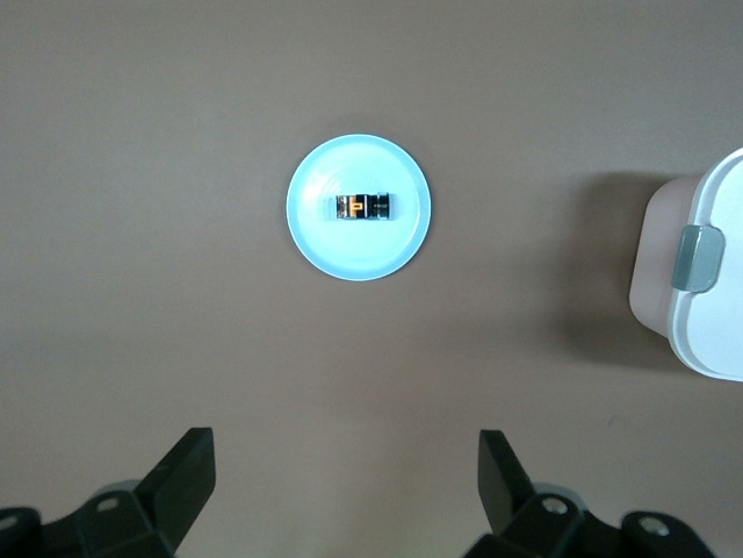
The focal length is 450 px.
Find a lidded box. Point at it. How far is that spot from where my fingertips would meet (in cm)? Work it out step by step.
Where the fingertips would meet: at (347, 454), depth: about 16.4 cm
Lidded box: at (708, 280), depth: about 44.0 cm
Ahead = object depth - fingertip depth = 44.0 - 16.4 = 27.6 cm
Right of the fingertips: about 34.0 cm
Down from the fingertips: about -6.5 cm
Distance = sqrt(ahead^2 + right^2 + down^2) = sqrt(27.6^2 + 34.0^2 + (-6.5)^2) = 44.3 cm
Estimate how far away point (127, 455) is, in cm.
65.7
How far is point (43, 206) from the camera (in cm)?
60.7
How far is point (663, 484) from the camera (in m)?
0.64
